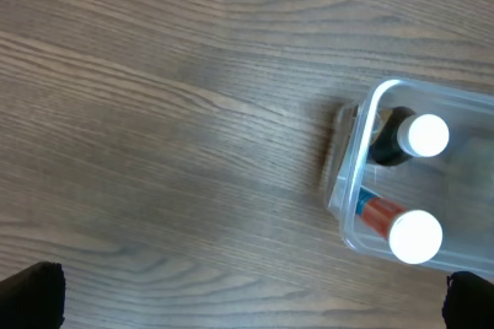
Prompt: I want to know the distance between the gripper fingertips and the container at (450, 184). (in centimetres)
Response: 35.9

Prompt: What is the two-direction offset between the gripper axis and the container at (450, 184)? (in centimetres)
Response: right by 19.6 / down by 13.7

